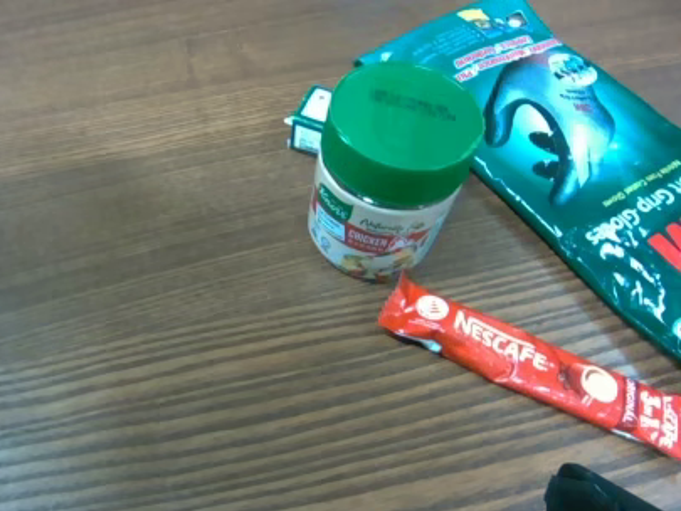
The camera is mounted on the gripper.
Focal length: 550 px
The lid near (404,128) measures 60 mm across.
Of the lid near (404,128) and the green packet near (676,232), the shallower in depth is the lid.
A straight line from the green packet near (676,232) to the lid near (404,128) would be 178 mm long.
